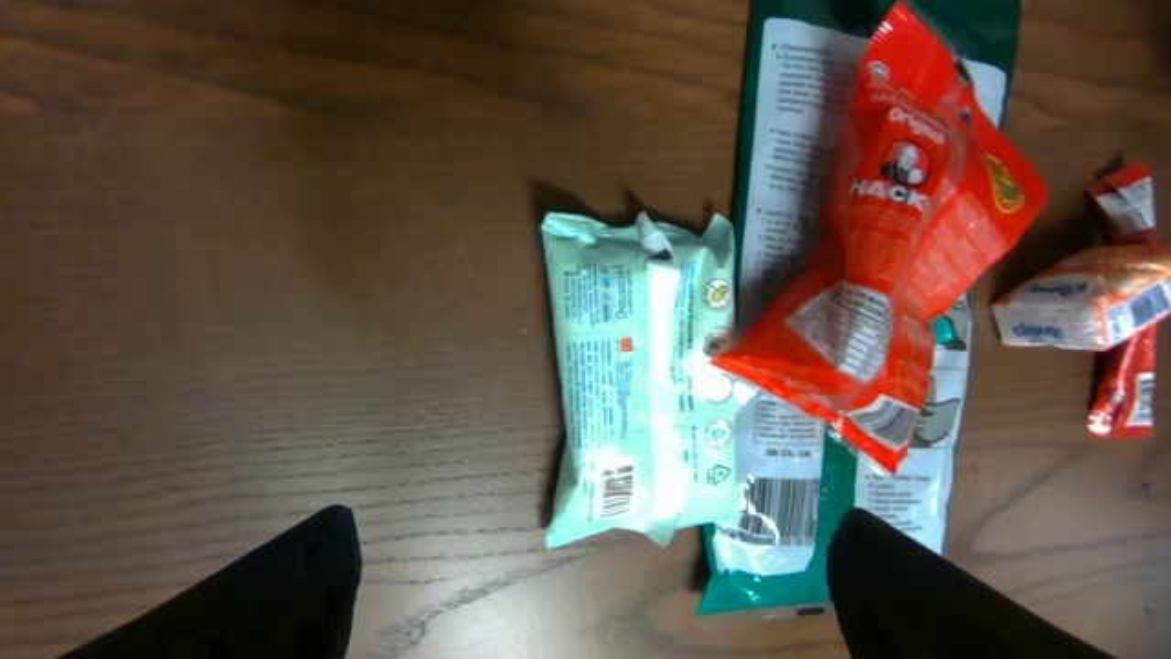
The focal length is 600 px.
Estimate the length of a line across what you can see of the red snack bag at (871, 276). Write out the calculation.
True span ≈ 14.8 cm
Opposite edges: (799, 408), (972, 93)
Apparent span = √((972 − 799)² + (408 − 93)²) = 359 px
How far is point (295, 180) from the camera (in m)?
0.208
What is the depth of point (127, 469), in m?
0.202
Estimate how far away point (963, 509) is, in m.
0.320
